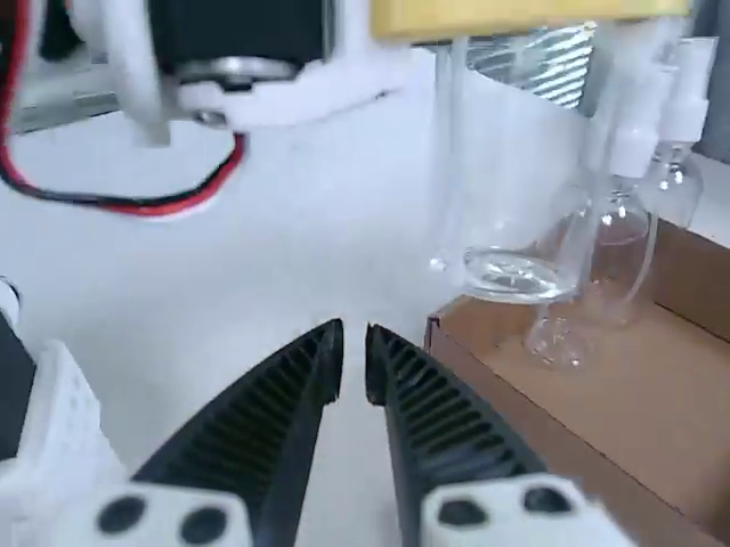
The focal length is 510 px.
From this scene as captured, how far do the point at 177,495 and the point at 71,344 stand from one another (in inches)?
10.09

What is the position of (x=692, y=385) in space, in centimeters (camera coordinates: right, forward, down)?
(17.7, 28.7, 6.2)

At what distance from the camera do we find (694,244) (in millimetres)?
301

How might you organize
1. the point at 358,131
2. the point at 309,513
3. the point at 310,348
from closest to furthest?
the point at 310,348 → the point at 309,513 → the point at 358,131

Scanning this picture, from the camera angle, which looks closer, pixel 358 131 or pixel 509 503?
pixel 509 503

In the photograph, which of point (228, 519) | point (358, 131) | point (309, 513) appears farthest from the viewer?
point (358, 131)

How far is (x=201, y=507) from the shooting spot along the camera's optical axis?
7.3 centimetres

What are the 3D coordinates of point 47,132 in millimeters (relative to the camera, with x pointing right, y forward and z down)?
(-321, 503, -138)

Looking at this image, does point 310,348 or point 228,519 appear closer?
point 228,519

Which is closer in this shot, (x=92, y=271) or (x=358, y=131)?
(x=92, y=271)

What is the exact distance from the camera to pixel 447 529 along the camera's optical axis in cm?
7.1

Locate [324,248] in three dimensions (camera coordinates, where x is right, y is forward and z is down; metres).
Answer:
(-0.036, 0.365, -0.018)

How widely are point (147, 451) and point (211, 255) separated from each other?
0.492 ft

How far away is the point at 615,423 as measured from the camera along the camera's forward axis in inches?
10.42

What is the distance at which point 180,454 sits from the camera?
0.088 metres

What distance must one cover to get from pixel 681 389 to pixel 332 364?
0.242 metres

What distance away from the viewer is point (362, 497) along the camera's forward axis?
22.6 cm

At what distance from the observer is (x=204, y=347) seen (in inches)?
11.44

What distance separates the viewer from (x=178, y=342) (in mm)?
293

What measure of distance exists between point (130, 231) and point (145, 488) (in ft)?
1.106

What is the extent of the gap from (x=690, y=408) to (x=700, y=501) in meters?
0.056

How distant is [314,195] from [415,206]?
0.084 meters

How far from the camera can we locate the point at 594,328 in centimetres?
31.6
